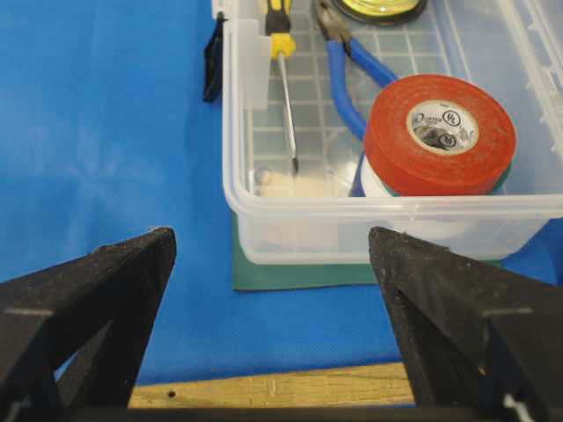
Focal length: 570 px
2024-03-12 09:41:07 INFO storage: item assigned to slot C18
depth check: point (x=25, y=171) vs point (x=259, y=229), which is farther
Point (x=25, y=171)

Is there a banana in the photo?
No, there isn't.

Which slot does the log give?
The log gives slot C18.

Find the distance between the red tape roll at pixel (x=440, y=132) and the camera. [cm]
29.9 cm

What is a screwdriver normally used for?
Turning screws.

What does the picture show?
A clear plastic bin holding a screwdriver, blue-handled pliers and rolls of tape sits on a blue surface, with two dark gripper fingers in front of it.

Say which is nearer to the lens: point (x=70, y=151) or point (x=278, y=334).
Point (x=278, y=334)

